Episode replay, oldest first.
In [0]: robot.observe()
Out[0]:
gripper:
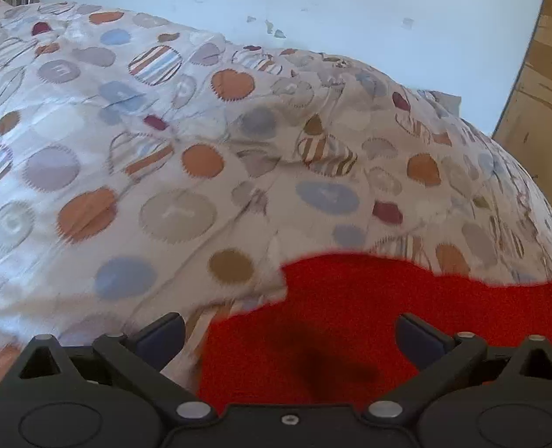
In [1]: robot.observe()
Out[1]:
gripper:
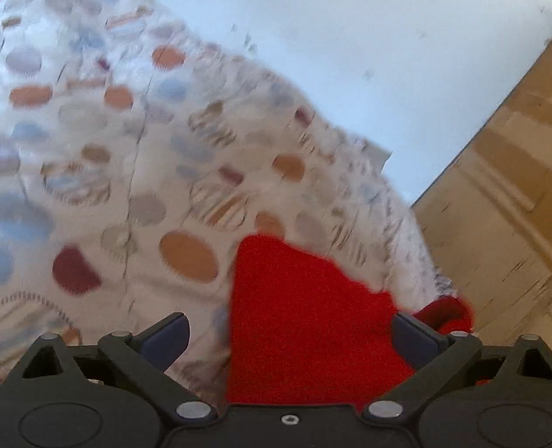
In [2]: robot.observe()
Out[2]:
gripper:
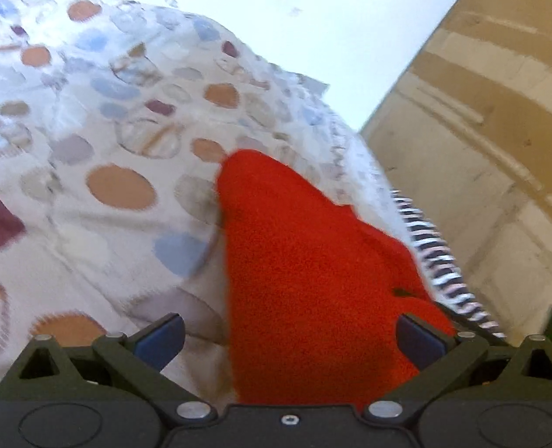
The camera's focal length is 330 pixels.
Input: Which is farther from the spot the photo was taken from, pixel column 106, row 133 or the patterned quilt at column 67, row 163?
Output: pixel column 106, row 133
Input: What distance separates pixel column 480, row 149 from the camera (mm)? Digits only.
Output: 909
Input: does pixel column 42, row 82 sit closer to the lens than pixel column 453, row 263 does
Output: yep
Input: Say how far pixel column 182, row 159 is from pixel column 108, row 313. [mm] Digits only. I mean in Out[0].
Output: 196
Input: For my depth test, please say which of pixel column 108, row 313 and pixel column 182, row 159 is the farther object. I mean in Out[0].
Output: pixel column 182, row 159
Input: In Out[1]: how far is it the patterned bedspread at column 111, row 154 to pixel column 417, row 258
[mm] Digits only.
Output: 601
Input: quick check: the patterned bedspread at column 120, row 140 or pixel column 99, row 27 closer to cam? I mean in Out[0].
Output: patterned bedspread at column 120, row 140
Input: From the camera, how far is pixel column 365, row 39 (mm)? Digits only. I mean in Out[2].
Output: 1289
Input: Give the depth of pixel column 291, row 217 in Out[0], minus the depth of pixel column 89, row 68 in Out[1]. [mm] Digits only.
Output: -85
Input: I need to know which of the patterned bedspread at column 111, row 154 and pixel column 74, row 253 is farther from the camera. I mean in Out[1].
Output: patterned bedspread at column 111, row 154
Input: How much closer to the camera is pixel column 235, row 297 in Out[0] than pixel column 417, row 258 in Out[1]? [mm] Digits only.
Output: 414
